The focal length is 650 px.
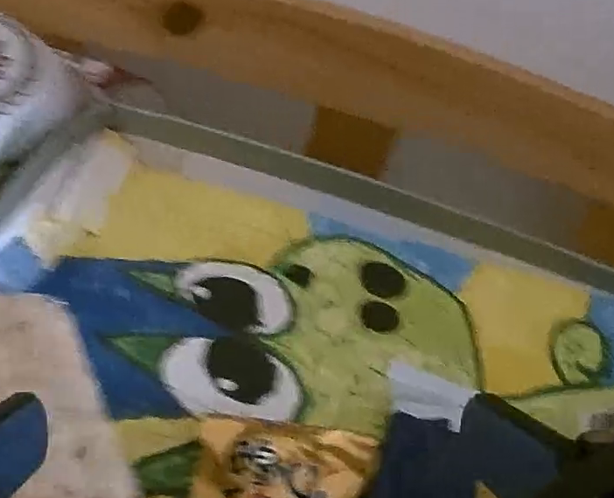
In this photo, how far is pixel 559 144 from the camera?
1.161ft

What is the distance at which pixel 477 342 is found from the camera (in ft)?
0.979

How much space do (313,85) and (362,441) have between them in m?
0.199

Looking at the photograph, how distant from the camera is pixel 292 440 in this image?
21.7 centimetres

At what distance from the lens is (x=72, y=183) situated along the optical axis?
288 mm

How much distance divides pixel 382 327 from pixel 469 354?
0.043 metres

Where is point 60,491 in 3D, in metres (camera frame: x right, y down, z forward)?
(-0.066, 0.067, 0.159)

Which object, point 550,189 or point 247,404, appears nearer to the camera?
point 247,404

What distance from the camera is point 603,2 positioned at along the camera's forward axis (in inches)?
14.80

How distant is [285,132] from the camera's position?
14.02 inches

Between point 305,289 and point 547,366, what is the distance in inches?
4.89

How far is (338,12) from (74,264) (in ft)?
0.616

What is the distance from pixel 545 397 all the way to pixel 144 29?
27.7cm

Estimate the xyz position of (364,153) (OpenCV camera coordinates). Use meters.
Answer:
(0.033, -0.054, 0.364)

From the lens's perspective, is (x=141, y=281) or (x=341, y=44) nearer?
(x=141, y=281)

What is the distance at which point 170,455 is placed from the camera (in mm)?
217

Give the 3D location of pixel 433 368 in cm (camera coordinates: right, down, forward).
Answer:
(5.6, 5.3, 28.0)

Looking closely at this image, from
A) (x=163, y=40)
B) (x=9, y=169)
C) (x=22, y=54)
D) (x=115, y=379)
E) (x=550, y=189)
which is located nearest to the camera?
(x=115, y=379)

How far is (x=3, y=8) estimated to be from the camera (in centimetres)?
31.5

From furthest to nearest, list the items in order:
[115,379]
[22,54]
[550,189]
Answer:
[550,189]
[22,54]
[115,379]

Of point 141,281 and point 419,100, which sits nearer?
point 141,281

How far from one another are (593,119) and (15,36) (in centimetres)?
31.5

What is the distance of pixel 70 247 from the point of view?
272 mm
